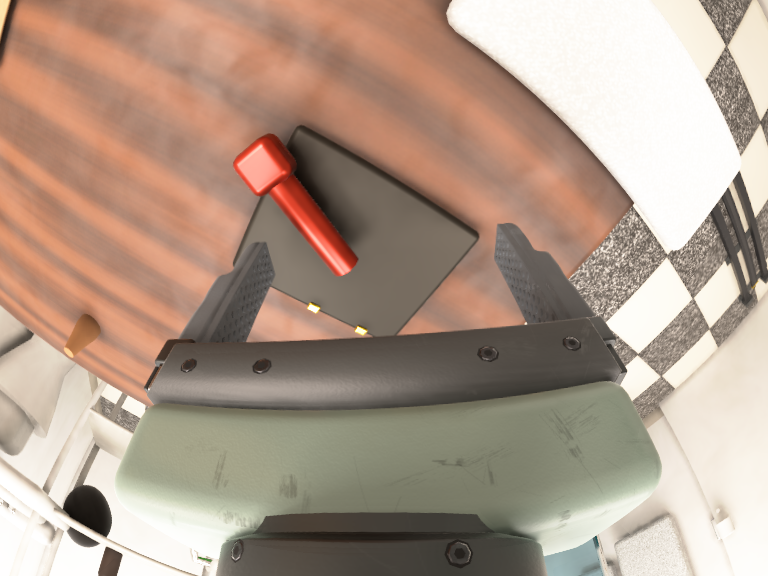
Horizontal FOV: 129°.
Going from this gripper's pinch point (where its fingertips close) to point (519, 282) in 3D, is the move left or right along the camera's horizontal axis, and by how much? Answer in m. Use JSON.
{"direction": "right", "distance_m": 0.055}

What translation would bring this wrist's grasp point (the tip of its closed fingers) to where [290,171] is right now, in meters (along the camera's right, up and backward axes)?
(-0.041, 0.034, 0.017)

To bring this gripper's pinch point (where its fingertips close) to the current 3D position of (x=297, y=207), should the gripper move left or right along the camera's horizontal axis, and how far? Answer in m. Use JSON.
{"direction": "left", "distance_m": 0.040}

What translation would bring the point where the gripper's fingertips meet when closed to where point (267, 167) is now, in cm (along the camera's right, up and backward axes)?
(-5.1, 3.5, 2.2)

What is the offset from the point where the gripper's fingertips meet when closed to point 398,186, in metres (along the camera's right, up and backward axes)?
(0.009, 0.034, -0.011)

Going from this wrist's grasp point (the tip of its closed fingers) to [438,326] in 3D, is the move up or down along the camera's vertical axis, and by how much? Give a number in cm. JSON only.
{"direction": "down", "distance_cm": 4.6}

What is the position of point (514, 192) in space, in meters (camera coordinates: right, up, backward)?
(0.075, 0.055, -0.182)

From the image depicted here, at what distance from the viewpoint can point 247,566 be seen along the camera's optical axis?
3.4cm

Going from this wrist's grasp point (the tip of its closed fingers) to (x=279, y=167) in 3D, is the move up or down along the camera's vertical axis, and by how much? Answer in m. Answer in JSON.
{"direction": "up", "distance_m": 0.035}

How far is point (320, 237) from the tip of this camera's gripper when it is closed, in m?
0.03

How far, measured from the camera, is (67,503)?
57.5cm

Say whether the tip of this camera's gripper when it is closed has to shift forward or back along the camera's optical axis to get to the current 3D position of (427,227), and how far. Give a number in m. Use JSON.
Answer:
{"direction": "forward", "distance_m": 0.024}

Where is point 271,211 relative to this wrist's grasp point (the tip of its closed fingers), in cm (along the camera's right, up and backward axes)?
(-6.1, 2.4, -1.7)

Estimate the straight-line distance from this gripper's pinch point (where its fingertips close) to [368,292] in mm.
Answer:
53

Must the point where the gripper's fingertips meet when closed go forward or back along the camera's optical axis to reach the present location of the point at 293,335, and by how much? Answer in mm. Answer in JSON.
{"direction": "forward", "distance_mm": 79}

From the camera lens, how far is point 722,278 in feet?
3.59

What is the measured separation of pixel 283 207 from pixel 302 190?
0.01 meters

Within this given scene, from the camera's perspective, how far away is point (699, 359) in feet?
4.65

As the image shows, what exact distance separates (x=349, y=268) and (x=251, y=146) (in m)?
0.08
